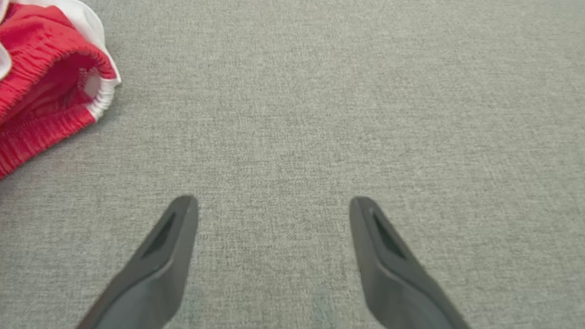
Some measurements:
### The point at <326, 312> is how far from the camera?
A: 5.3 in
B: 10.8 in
A: 5.3 in

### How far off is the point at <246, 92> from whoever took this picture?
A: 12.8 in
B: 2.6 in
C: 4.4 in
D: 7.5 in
D: 7.5 in

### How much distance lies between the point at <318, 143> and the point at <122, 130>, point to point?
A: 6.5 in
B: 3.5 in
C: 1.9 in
B: 3.5 in

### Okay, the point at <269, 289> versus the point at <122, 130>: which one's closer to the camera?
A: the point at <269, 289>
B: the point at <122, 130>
A: the point at <269, 289>

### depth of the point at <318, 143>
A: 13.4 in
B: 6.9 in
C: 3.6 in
B: 6.9 in

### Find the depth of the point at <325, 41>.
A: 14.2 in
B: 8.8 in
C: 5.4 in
B: 8.8 in

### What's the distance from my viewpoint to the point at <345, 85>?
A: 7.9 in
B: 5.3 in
A: 7.9 in

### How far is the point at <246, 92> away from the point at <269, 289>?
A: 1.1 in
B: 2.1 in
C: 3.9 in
C: 3.9 in

